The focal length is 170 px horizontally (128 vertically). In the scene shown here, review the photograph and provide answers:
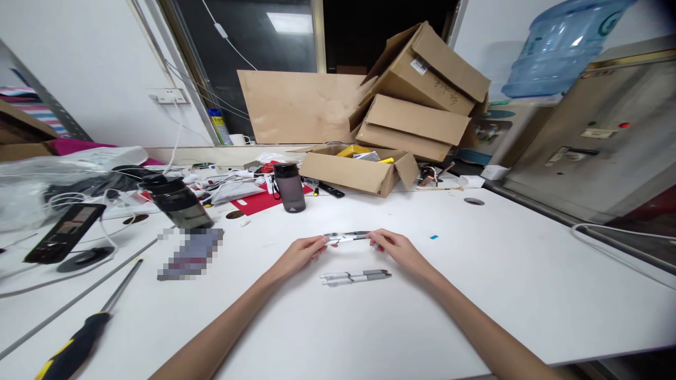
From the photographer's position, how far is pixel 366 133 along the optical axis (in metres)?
0.802

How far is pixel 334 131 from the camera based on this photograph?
1108 millimetres

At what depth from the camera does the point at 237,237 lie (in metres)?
0.474

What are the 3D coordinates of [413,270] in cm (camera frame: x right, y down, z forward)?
(12.3, 19.7, 29.8)

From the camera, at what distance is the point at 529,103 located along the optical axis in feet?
2.278

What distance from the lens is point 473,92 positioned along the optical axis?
72.3 cm

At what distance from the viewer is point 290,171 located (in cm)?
48.7

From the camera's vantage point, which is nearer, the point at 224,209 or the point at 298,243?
the point at 298,243

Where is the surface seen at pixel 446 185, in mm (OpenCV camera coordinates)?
(489, -18, 802)

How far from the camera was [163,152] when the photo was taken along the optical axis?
3.550ft

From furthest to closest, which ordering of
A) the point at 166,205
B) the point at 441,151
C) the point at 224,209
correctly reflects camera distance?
the point at 441,151 → the point at 224,209 → the point at 166,205

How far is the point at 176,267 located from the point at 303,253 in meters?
0.305

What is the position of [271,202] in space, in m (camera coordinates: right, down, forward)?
(-0.291, 0.078, 0.649)

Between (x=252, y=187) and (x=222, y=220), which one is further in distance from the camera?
(x=252, y=187)

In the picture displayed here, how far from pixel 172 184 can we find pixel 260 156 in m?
0.651

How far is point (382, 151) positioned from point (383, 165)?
30.3 cm

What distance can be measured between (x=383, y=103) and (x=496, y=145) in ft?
2.314

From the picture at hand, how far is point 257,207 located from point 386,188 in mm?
503

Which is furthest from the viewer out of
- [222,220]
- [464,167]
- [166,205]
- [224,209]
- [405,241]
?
[464,167]

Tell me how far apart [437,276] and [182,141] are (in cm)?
142.3

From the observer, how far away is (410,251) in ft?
1.051

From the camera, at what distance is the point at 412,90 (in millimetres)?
693

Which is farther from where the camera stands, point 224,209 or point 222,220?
point 224,209
